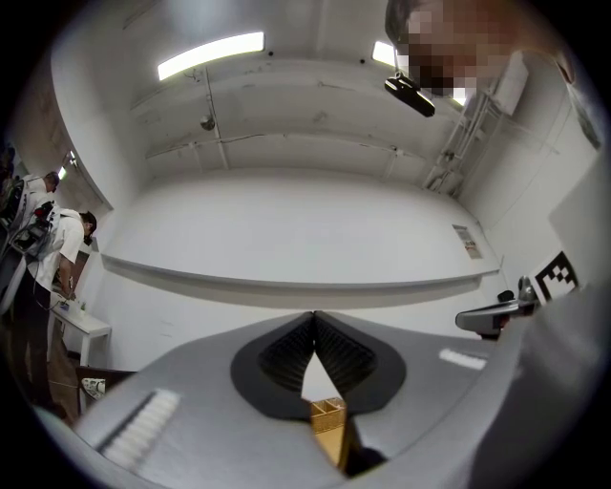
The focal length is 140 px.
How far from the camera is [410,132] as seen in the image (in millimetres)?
1456

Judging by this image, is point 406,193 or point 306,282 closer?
point 306,282

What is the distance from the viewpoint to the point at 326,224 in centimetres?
125.0

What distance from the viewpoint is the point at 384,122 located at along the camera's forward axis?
56.31 inches

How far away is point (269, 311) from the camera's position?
941 millimetres

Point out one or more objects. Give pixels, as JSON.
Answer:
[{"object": "box", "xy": [326, 412]}]

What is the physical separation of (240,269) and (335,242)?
0.753 m

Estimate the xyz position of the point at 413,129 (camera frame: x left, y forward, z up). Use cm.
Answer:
(-149.1, 141.8, 159.2)

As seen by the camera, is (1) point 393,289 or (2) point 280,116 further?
(2) point 280,116

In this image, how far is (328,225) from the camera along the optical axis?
124.7 centimetres

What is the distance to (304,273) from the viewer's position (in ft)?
3.176

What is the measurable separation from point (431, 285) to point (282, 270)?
1.389 m

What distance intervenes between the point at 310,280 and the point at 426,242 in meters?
1.258

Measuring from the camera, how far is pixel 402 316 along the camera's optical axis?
3.112 feet

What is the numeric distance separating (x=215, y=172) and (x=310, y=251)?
1833 mm

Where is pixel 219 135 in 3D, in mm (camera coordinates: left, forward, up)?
(1080, 1357, 1326)

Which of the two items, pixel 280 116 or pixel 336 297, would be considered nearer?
pixel 336 297

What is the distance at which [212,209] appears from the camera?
1.282 meters
